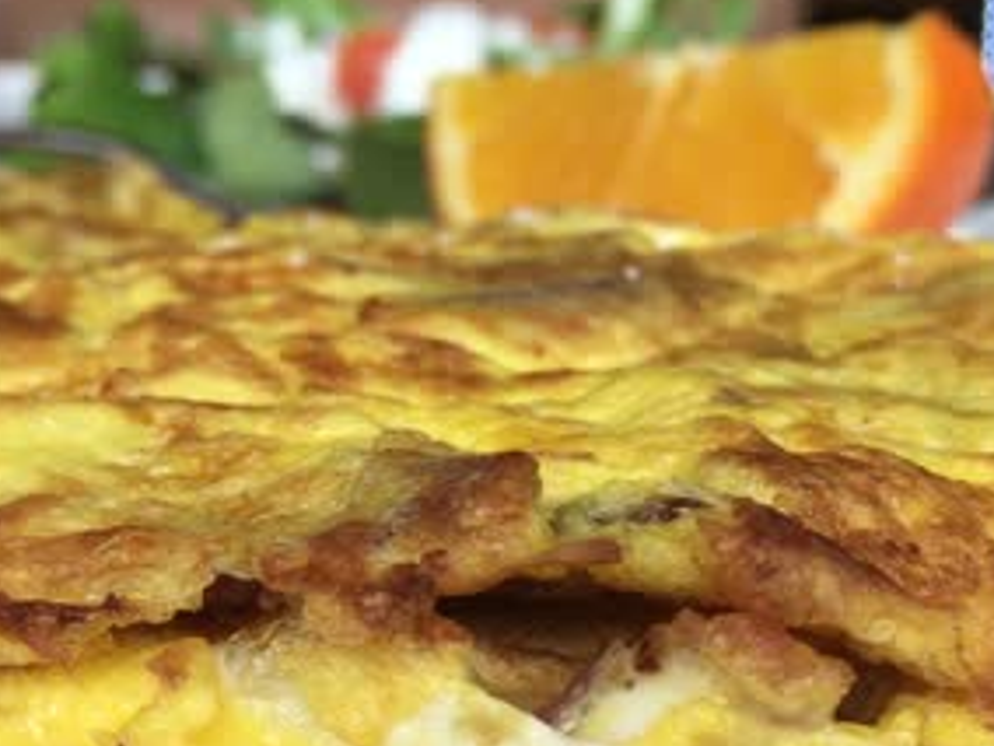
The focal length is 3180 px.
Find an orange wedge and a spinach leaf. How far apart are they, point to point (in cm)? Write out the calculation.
Orange wedge: pixel (729, 134), depth ~ 37.6 cm
Spinach leaf: pixel (253, 145), depth ~ 43.1 cm
Gap across the image ~ 6.0 cm
Depth gap = 43.1 - 37.6 = 5.5 cm
Total distance = sqrt(gap across the image**2 + depth gap**2) = sqrt(6.0**2 + 5.5**2) = 8.1 cm
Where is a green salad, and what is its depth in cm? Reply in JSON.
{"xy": [341, 82], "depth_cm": 46.8}
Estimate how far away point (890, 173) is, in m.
0.364
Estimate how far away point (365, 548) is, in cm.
23.6
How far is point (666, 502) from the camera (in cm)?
24.0
